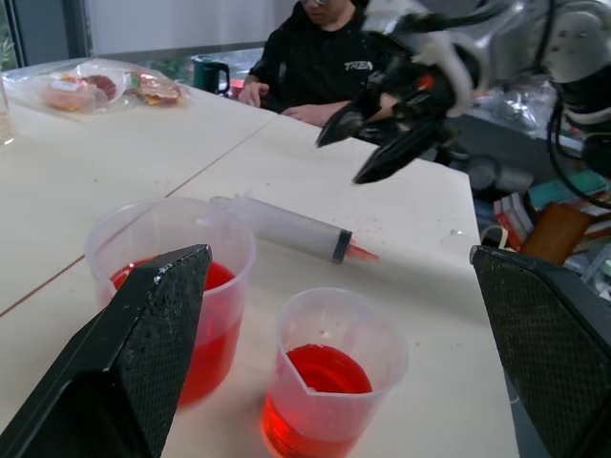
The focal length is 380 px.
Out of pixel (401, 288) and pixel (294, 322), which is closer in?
pixel (294, 322)
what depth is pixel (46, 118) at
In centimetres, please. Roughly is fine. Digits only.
52
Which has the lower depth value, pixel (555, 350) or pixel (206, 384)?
pixel (555, 350)
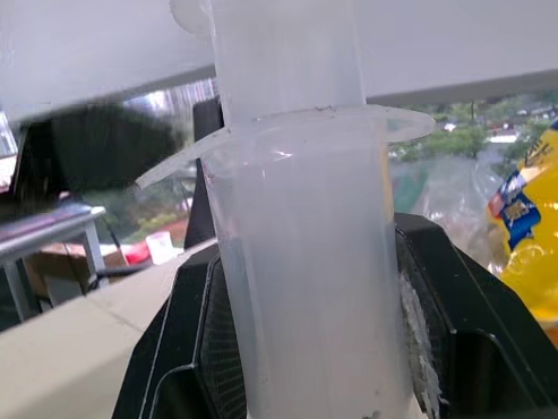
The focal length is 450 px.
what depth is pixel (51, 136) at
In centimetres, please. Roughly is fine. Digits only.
15
